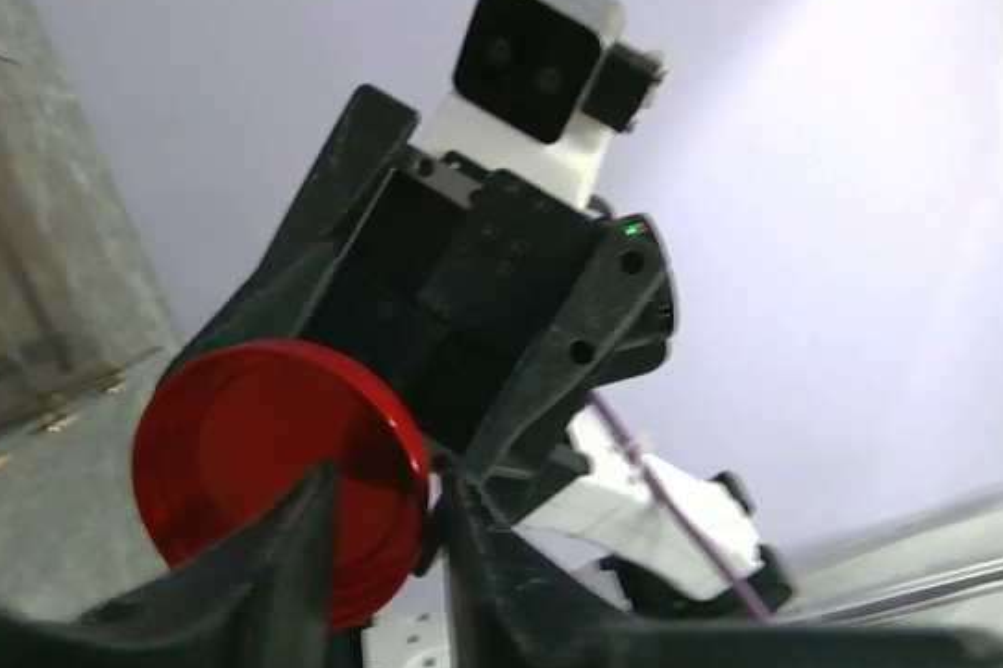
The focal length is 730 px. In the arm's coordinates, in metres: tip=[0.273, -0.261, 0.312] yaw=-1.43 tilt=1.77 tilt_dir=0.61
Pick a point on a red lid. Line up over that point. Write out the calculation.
Red lid: pixel (239, 422)
Where the gripper would land: (390, 481)
Gap right in the image ≈ -0.021 m
Gap up in the image ≈ 0.010 m
Image right, in the arm's axes = (cos(yaw), sin(yaw)) = (cos(-1.43), sin(-1.43)) = (0.140, -0.990)
Image up, in the arm's axes = (-sin(yaw), cos(yaw)) = (0.990, 0.140)
Move = gap right * image right + gap up * image up = -0.021 * (0.140, -0.990) + 0.010 * (0.990, 0.140) = (0.007, 0.022) m
Target = tip + move = (0.273, -0.261) + (0.007, 0.022) = (0.280, -0.239) m
Distance to move = sqrt(0.007^2 + 0.022^2) = 0.023 m
Lined up to begin with (within 0.02 m)? 0.023 >= 0.02, so no
